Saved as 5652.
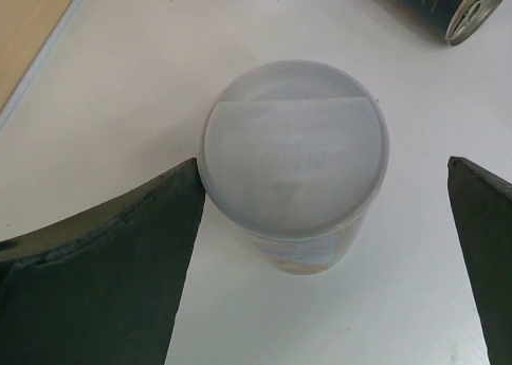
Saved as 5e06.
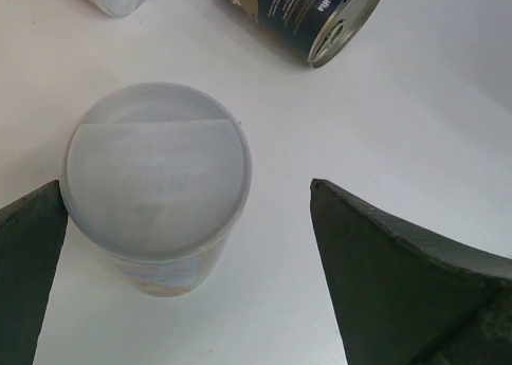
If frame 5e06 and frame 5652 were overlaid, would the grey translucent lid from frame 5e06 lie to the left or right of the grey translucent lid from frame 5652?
Left
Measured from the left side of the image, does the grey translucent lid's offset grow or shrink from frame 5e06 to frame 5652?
Grow
